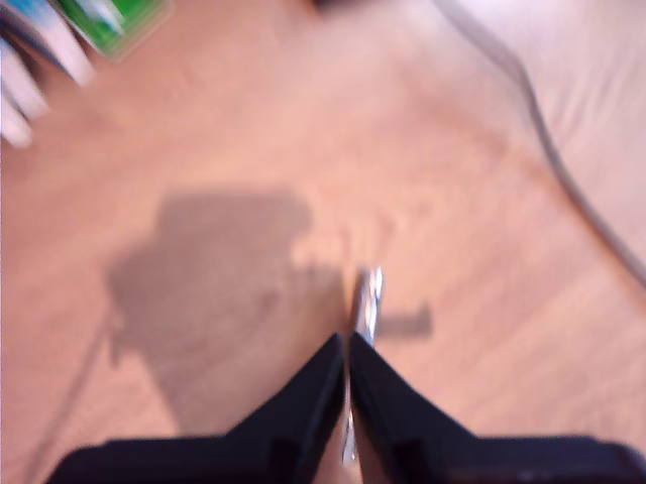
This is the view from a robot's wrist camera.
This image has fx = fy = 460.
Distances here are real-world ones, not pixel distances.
Going straight from the point at <475, 381> to the point at <566, 410> covers 58 mm.
The point at <582, 140> lies at roughly 330 mm from the camera.
Checking the point at <566, 410> against the point at <211, 40>, the farther from the camera turns out to be the point at <211, 40>.
Judging by eye, the point at <583, 156> is 327 mm from the camera.
The camera sees the point at <475, 381> at a depth of 284 mm.
Relative to the camera, the point at <90, 126> sits at a depth of 310 mm.
In camera coordinates, the point at <258, 108> has a depth of 321 mm.
